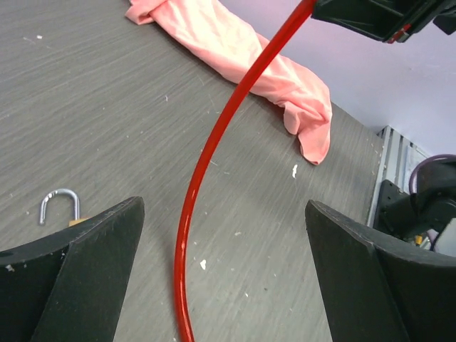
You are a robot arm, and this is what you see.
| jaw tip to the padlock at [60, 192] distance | 9.7 inches. |
